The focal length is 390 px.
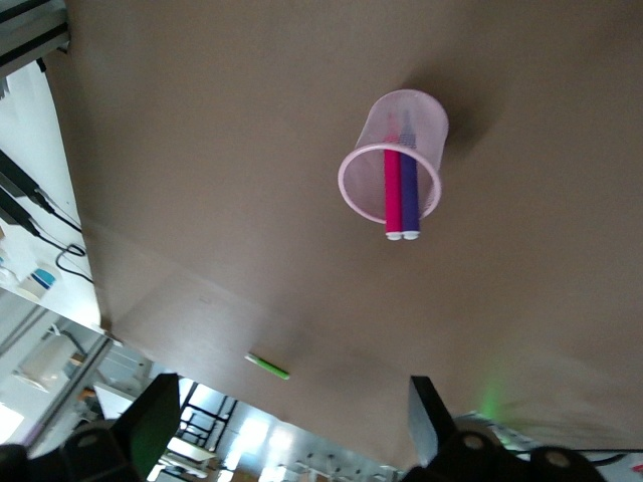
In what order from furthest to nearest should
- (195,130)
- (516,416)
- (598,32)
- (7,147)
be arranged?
(516,416), (7,147), (195,130), (598,32)

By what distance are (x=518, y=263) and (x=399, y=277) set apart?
0.546ft

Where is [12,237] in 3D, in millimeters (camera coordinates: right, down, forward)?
(-763, -12, 943)

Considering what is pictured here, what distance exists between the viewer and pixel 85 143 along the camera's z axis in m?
0.579

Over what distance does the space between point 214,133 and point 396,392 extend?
0.714 metres

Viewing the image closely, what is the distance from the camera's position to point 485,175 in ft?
1.344

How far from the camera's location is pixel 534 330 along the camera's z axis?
1.891ft

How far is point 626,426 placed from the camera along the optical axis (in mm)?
697

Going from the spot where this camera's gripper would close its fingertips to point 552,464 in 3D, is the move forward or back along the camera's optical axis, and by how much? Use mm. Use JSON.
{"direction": "back", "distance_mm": 70}

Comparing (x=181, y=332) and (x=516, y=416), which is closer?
(x=516, y=416)

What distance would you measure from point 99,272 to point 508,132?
0.935 metres

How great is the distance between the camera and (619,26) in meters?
0.284

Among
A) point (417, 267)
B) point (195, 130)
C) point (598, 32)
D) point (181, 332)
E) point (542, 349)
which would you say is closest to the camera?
point (598, 32)

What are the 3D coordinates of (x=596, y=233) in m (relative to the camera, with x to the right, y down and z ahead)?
(0.296, -0.010, 0.419)

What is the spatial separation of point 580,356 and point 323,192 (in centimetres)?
47.0

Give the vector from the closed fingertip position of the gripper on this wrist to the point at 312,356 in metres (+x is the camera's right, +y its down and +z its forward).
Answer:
(-0.015, 0.208, 0.746)

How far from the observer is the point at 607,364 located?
1.907 ft

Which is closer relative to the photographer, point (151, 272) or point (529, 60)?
point (529, 60)

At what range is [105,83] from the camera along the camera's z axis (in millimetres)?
480

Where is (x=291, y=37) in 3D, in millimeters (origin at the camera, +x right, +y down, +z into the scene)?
(-31, -194, 366)

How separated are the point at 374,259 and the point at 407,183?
0.796 ft

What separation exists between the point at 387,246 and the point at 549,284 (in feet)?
0.697

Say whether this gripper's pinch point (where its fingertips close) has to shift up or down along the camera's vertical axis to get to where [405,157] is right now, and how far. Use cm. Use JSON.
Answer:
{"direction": "up", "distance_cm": 13.5}

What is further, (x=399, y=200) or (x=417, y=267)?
(x=417, y=267)

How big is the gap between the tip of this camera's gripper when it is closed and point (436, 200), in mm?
216

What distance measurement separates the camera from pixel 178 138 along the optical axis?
0.511m

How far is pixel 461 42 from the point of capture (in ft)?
1.063
